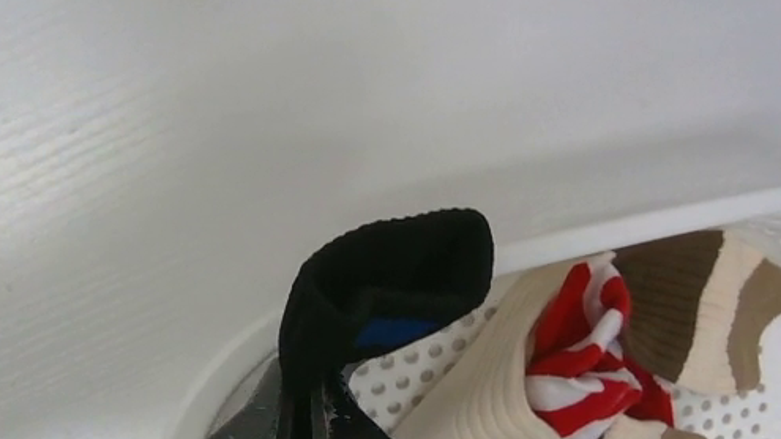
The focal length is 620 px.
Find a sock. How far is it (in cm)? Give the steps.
Pixel: (707, 292)
Endpoints: (657, 375), (732, 234)
Span in pixels = √((732 - 657)² + (375 - 234)²) = 160 px
True span ≈ 7.3 cm
Distance = focal length · true span / span in pixels = 620 · 7.3 / 160 = 28.3 cm
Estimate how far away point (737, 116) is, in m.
0.312
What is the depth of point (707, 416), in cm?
31.7
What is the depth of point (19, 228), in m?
0.242
